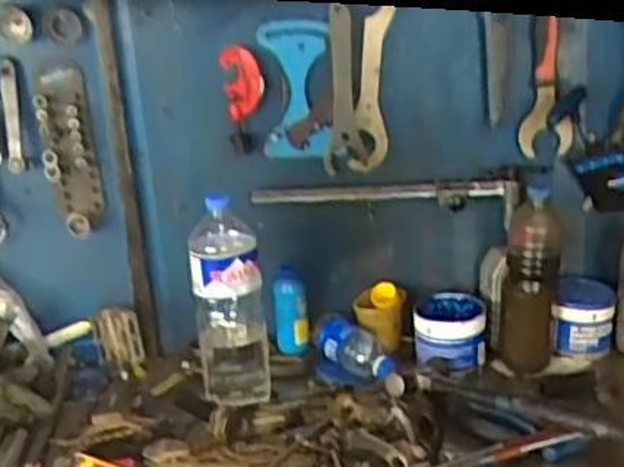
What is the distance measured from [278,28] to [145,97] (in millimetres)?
233

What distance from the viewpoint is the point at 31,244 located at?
131.0 cm

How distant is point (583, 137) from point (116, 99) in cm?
66.7

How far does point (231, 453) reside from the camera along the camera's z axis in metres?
1.019

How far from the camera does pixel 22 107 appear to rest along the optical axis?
1186 mm

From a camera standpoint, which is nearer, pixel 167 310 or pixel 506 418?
pixel 506 418

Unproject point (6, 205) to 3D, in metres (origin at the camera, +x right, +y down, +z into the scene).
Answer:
(-0.456, -0.043, 1.262)

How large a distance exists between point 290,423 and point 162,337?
351 millimetres

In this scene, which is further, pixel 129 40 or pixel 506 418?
pixel 129 40

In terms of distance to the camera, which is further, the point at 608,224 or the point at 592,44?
the point at 608,224

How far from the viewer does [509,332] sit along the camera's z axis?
1184mm

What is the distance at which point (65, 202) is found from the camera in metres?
1.240

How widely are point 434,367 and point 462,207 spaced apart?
23.1 cm

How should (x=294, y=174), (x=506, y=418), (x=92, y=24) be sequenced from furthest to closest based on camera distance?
(x=294, y=174) → (x=92, y=24) → (x=506, y=418)

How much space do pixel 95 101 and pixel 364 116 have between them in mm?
384

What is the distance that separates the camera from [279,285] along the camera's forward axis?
1.241 m

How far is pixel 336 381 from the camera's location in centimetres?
122.0

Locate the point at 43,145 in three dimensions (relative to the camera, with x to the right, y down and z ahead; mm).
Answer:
(-380, -125, 1194)

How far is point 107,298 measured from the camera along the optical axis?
1338 millimetres

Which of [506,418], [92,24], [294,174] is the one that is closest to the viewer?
[506,418]

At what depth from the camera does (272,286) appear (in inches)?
48.85

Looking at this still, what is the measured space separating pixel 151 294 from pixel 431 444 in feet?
1.705

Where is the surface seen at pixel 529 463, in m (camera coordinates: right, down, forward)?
(0.251, 0.266, 0.969)
